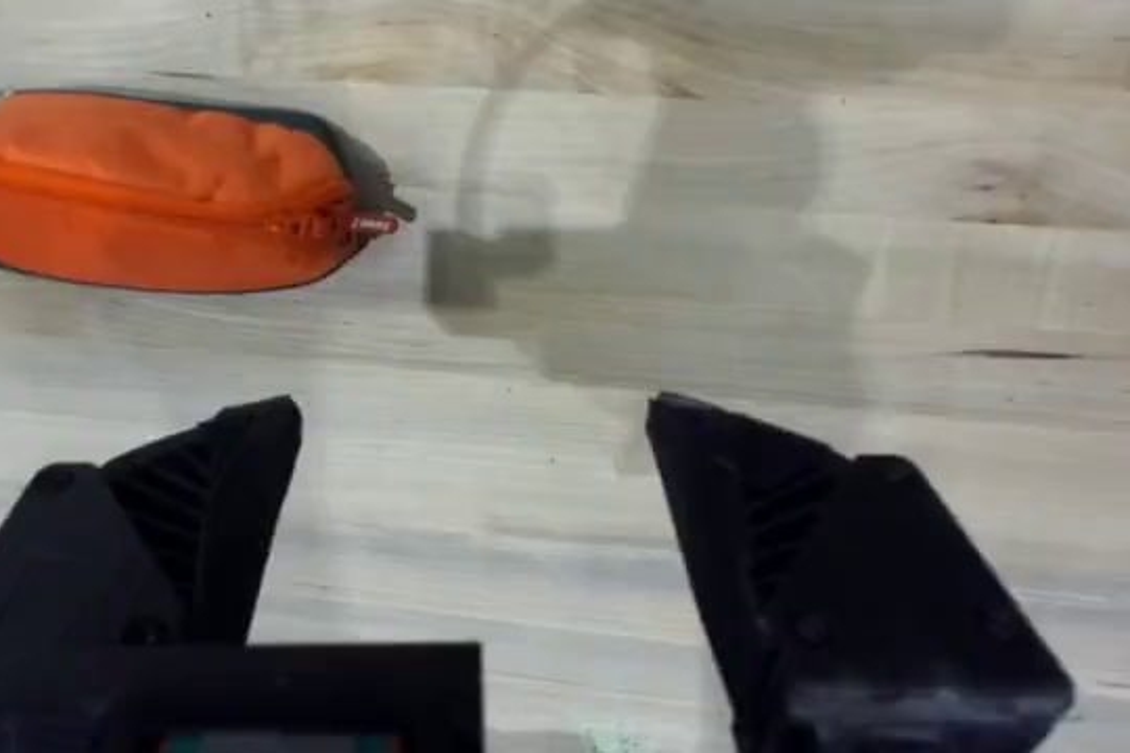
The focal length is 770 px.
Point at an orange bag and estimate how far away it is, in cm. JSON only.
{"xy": [86, 187], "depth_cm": 29.4}
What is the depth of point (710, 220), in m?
0.349
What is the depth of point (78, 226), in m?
0.311
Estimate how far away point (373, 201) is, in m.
0.366
